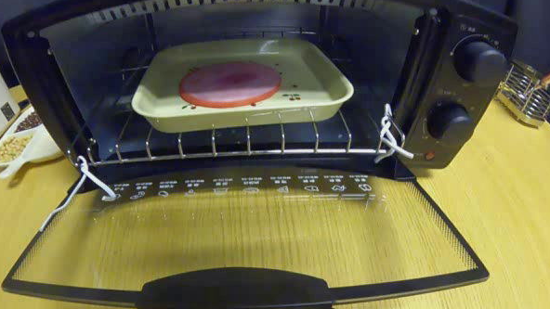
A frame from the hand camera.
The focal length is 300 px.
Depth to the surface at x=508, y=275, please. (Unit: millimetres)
The surface at x=508, y=275 sits 190 millimeters from the camera.
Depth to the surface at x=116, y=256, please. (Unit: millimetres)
The surface at x=116, y=256 sits 208 millimeters from the camera.
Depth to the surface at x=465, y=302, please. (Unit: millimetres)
The surface at x=465, y=302 sits 176 millimeters from the camera.
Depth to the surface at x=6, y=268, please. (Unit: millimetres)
The surface at x=6, y=268 sits 188 millimeters from the camera.
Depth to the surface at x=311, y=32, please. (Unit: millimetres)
The surface at x=311, y=32 sits 385 millimeters from the camera.
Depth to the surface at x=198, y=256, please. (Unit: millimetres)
The surface at x=198, y=256 sits 211 millimeters from the camera.
